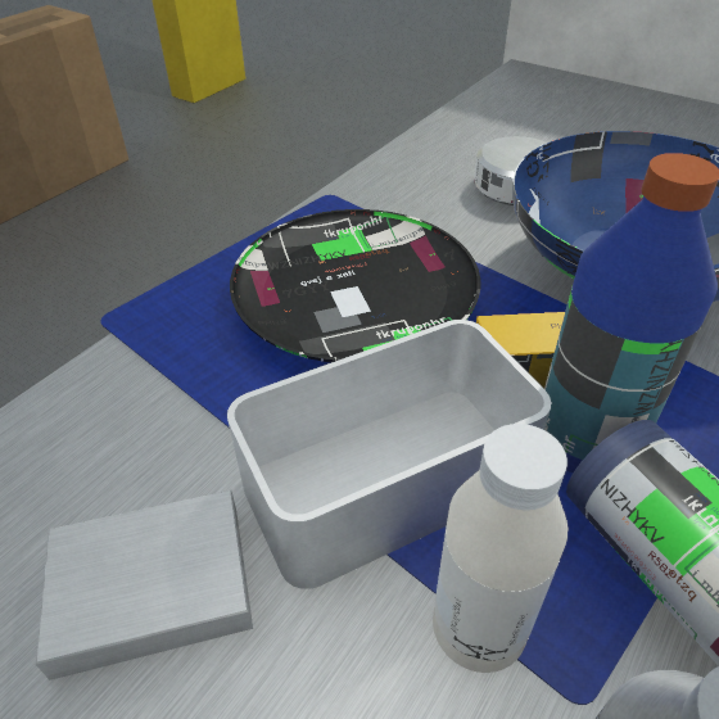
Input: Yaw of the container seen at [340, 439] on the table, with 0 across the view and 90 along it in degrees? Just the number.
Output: 27
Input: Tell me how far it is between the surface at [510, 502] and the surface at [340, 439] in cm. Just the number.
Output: 20
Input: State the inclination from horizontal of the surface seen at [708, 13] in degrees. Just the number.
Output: 90
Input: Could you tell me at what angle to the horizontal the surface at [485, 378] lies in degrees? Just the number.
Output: 90
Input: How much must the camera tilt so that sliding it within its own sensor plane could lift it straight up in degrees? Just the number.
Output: 44
